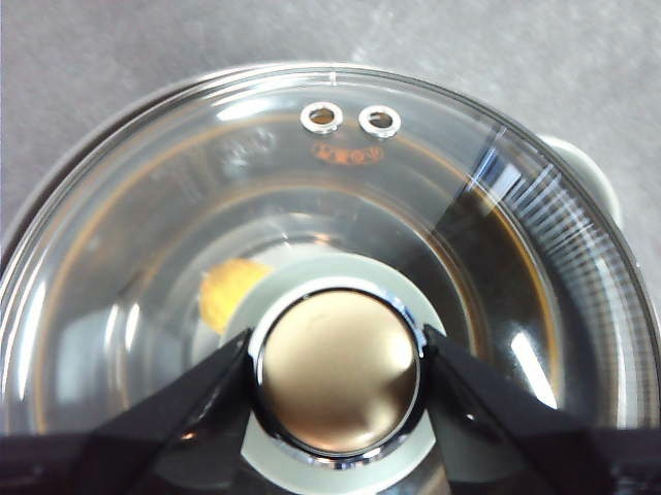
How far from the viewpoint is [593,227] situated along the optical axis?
171 mm

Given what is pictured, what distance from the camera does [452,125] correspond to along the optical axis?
7.25 inches

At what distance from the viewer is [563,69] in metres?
0.378

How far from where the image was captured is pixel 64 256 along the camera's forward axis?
0.158 metres

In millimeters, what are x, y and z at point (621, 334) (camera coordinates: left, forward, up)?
(-98, 164, -30)

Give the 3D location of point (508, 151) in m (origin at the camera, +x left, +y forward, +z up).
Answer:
(-0.065, 0.180, 0.037)

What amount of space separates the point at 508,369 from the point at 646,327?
49mm

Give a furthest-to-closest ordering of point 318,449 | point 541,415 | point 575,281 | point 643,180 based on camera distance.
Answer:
1. point 643,180
2. point 575,281
3. point 318,449
4. point 541,415

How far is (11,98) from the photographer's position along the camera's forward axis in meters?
0.336

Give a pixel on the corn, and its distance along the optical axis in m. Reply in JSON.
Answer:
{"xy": [229, 291], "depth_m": 0.190}

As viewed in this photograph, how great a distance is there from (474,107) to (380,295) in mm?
102

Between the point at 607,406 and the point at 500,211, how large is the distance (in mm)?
77

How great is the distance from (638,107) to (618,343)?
294 millimetres

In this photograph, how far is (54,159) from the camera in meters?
0.329

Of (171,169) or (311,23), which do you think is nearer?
(171,169)

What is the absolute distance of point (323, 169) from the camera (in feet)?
0.633

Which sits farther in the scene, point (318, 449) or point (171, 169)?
point (171, 169)

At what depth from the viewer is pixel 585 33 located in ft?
1.269
